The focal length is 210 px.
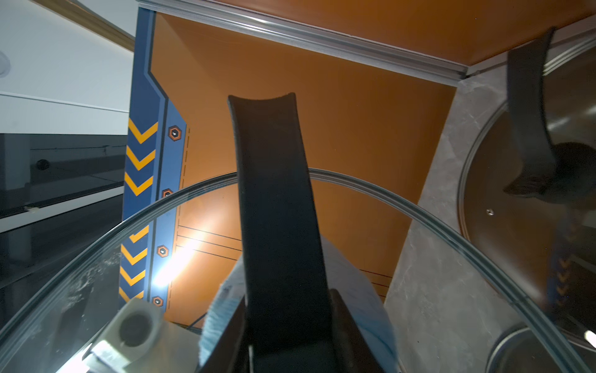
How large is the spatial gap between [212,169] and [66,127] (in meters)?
1.728

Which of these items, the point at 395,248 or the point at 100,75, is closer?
the point at 395,248

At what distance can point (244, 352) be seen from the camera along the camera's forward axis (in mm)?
69

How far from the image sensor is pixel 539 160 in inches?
8.54

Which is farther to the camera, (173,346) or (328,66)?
(328,66)

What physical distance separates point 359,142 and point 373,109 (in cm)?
9.9

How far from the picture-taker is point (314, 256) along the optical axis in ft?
0.281

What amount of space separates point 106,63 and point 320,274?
7.903 ft

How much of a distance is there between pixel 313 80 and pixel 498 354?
26.40 inches

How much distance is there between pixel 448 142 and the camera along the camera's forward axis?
55.8 cm

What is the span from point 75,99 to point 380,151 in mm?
2167

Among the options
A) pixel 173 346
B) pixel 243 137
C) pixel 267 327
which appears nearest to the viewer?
pixel 267 327

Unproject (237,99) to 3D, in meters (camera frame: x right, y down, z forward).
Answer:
(-0.028, -0.040, 0.109)

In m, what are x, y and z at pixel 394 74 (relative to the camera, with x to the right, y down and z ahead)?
(0.305, -0.297, 0.618)

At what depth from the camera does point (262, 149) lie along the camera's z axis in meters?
0.100

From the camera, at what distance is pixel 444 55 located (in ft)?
1.832

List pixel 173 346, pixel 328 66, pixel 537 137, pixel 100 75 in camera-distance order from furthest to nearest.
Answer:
pixel 100 75, pixel 328 66, pixel 537 137, pixel 173 346

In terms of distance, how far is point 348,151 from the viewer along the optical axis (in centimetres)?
66.2

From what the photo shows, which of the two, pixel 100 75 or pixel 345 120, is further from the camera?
pixel 100 75

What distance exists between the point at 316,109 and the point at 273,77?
15.6cm

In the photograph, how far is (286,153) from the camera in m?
0.100

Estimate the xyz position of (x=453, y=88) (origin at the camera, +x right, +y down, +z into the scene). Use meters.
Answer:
(0.479, -0.259, 0.616)

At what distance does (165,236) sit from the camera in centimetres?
74.4
